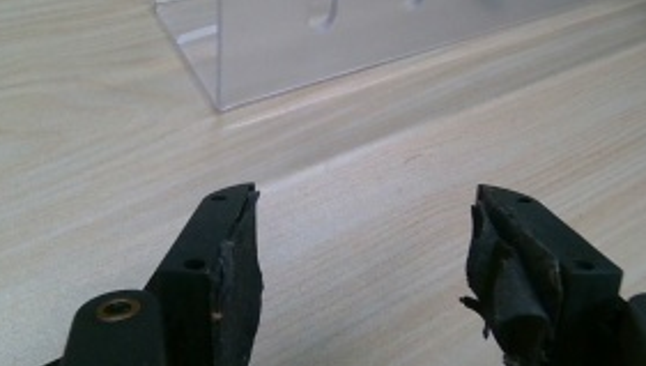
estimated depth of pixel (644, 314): 6.5 centimeters.
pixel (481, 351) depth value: 14.2 centimeters.
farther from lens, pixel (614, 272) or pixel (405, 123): Pixel (405, 123).
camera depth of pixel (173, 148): 16.5 centimeters.
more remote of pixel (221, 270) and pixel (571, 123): Pixel (571, 123).
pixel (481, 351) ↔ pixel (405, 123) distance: 8.7 centimeters.
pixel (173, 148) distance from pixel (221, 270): 9.9 centimeters.
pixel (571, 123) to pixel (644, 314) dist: 16.1 centimeters.
